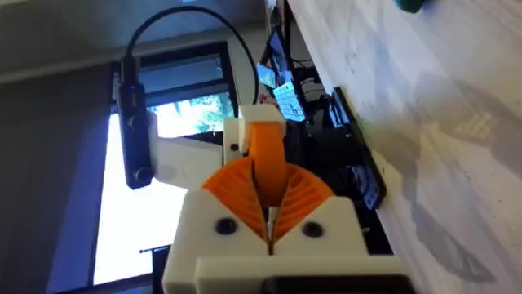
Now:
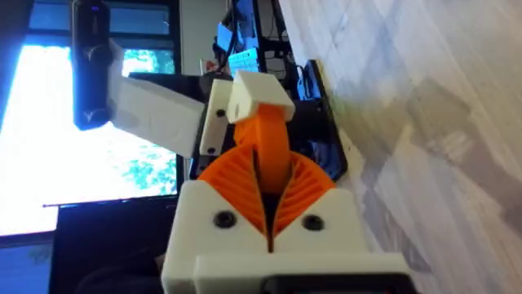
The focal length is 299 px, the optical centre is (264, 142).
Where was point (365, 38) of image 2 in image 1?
[373, 62]
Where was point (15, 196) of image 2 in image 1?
[118, 245]
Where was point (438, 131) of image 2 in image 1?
[450, 146]
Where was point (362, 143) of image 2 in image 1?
[392, 163]
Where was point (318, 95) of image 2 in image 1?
[347, 121]
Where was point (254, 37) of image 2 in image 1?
[289, 70]
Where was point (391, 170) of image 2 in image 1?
[421, 188]
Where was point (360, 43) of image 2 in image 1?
[369, 67]
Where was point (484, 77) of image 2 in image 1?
[474, 90]
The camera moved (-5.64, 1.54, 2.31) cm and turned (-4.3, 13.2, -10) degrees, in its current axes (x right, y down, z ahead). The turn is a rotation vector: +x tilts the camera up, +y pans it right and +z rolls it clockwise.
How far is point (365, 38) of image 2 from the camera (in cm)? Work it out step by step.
In image 1: (373, 62)
Lens distortion: small
Without the rotation = (373, 62) rotated by (4.3, -13.2, 10) degrees = (315, 57)
Parallax in x = 315 - 365 = -50 px
Pixels from centre = 315 - 264 = 51 px
Depth = (focal length · move right - pixels from centre · move ahead) / parallax = (299 · (-5.64) - 51 · 2.31) / (-50) = (-1686.36 - 117.81) / (-50) = -1804.17 / (-50) = 36.1 cm
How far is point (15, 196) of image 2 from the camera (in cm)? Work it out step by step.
In image 1: (118, 245)
Lens distortion: small
Without the rotation = (118, 245) rotated by (4.3, -13.2, 10) degrees = (8, 198)
Parallax in x = 8 - 15 = -7 px, too small to triangulate
Depth ≈ 153.7 cm
